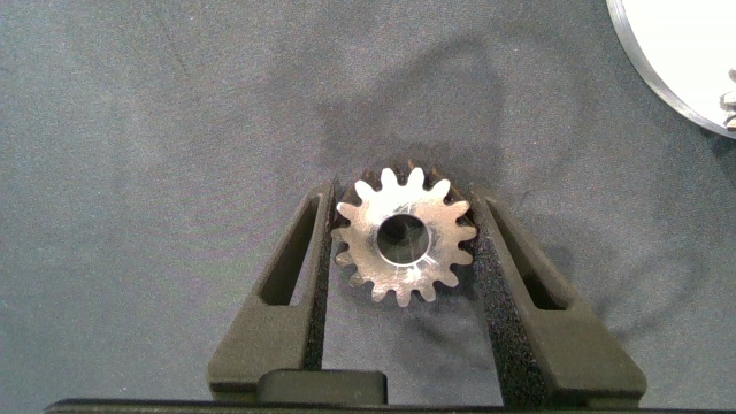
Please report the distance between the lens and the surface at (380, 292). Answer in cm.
11.7 cm
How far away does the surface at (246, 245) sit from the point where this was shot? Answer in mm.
138 mm
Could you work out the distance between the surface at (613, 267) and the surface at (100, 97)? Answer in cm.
19.1 cm
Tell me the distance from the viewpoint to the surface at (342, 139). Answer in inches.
5.0 in
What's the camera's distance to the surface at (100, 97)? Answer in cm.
12.9 cm
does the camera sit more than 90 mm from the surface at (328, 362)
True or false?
True
